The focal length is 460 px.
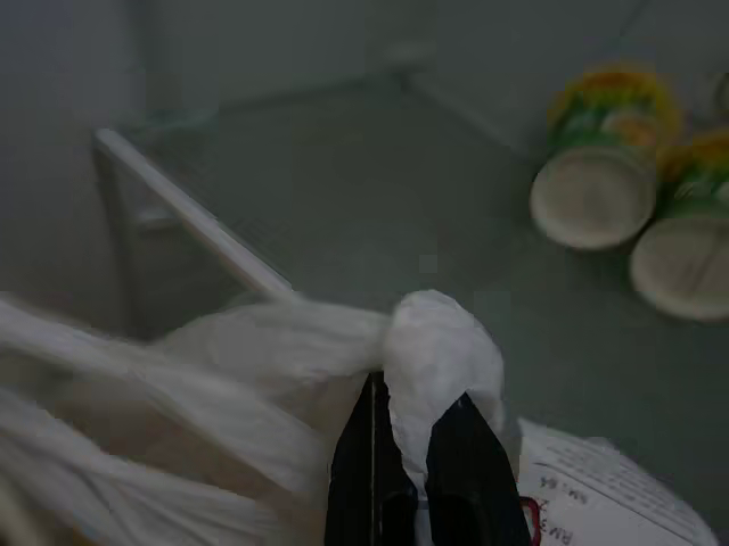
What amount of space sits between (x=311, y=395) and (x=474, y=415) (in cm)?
3.8

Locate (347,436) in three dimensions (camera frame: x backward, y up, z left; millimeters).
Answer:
(-78, -28, 3)

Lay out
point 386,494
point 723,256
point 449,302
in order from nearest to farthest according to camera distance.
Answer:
point 386,494 < point 449,302 < point 723,256

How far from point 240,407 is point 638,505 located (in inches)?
4.51

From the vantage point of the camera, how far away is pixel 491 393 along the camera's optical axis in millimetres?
91

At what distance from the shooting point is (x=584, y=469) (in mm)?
136

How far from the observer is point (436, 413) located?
0.248 ft

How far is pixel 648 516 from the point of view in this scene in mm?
129

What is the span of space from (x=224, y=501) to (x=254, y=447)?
16 mm

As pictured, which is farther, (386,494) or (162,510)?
(162,510)

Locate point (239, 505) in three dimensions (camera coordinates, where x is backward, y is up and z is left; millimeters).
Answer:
(-106, -55, 29)

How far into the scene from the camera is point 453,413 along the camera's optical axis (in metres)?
0.081

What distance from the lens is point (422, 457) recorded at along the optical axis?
0.072m

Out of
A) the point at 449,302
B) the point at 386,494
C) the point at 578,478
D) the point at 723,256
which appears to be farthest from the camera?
the point at 723,256

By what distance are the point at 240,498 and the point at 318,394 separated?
3.1 cm

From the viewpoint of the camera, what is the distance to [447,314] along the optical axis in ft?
0.300

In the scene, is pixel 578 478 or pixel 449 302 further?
pixel 578 478

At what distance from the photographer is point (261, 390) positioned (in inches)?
4.27

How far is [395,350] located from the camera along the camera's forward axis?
8.1cm

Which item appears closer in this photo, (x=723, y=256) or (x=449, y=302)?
(x=449, y=302)

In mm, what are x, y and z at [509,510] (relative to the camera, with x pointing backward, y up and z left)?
(-68, -36, -21)

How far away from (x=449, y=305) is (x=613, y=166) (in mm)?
197

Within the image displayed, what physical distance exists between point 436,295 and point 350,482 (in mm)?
41
